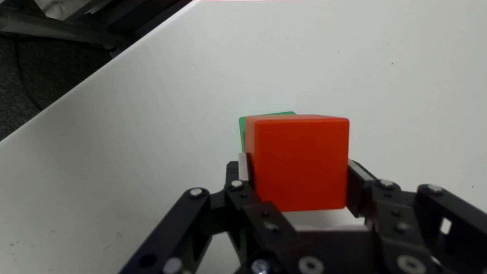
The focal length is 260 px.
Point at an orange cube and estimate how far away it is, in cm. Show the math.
Pixel: (301, 163)
Opposite edges: (240, 160), (347, 165)
Size in pixels = √((347 - 240)² + (165 - 160)²) = 107 px
Actual size ≈ 6.1 cm
Depth = focal length · actual size / size in pixels = 260 · 6.1 / 107 = 14.8 cm
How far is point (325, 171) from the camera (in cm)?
14.5
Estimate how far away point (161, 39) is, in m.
0.210
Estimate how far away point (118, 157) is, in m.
0.234
